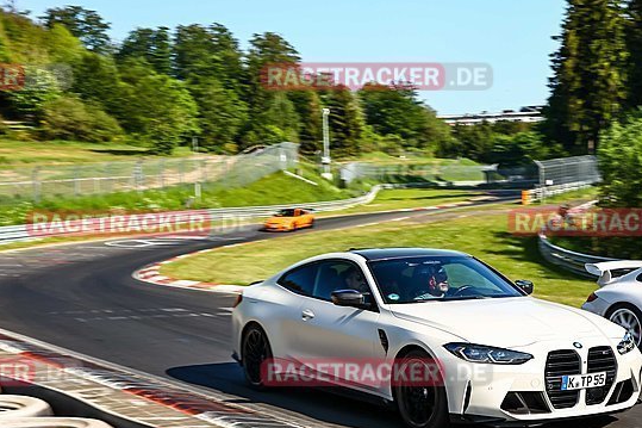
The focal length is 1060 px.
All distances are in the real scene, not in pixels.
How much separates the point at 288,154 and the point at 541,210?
30.7 meters

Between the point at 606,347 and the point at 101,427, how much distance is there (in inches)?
157

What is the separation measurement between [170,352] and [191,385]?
2.62 meters

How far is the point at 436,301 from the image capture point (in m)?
9.31

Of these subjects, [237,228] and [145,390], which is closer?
[145,390]

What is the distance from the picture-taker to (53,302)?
21095 millimetres

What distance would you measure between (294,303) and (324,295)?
1.26 ft

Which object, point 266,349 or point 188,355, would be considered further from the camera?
point 188,355

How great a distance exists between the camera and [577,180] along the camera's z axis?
6486cm

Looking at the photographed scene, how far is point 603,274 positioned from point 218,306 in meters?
8.28

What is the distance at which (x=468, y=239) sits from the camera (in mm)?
40899

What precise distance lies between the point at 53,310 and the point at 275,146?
2309 inches

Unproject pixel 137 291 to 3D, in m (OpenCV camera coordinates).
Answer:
(-3.99, 1.69, 23.39)

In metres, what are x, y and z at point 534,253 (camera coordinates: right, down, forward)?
(7.36, 1.35, 36.41)

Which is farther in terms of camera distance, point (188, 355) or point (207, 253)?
point (207, 253)

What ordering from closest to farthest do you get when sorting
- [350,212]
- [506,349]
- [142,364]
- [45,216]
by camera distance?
[506,349], [142,364], [45,216], [350,212]

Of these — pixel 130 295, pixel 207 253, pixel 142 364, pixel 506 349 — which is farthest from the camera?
pixel 207 253

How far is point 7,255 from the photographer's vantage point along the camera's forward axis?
36981 millimetres

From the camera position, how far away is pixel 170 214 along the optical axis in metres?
55.5

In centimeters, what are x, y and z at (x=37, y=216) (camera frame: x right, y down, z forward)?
(-1319, 13, 5044)

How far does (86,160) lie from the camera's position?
77.5 meters

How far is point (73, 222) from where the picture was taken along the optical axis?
50406 mm

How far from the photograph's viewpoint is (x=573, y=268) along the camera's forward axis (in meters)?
30.5
